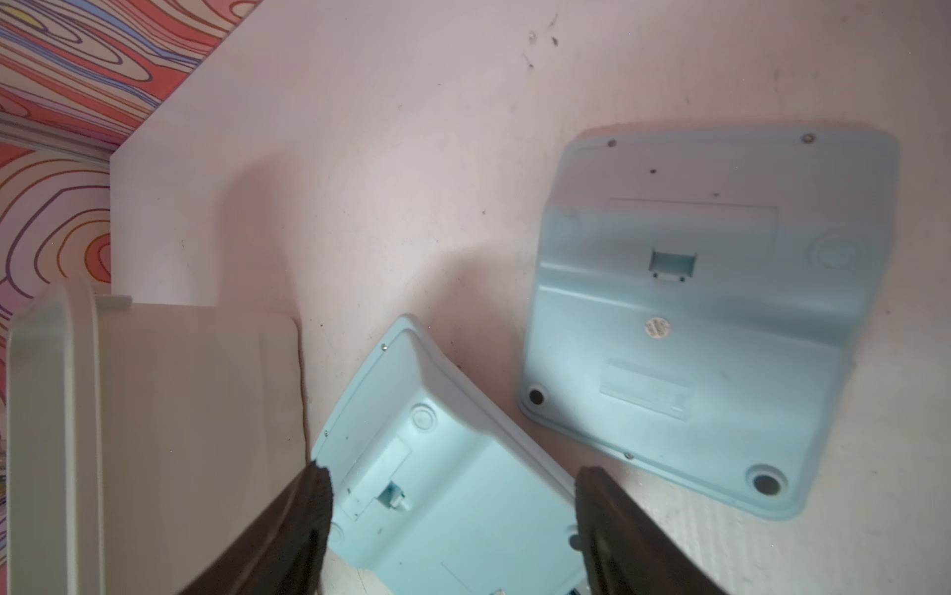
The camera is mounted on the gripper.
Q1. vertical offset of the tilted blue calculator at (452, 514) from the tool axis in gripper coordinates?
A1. down by 7.4 cm

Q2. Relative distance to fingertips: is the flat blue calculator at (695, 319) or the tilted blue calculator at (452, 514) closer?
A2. the tilted blue calculator

